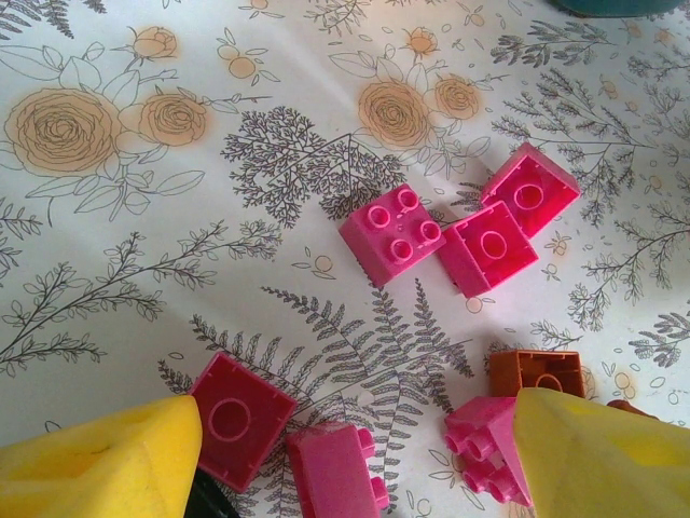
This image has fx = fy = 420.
1. Are the gripper and the magenta pink lego at <487, 248> aligned to within 2.4 cm? (Y/N)
N.
2. how much further forward from fingertips to the pink block at <391, 232>
~9 cm.
3. Distance the end effector must still advance to draw even with the magenta pink lego at <487, 248>?
~10 cm.
4. Do we move right or left to line up with the pink block at <391, 232>?
Right.
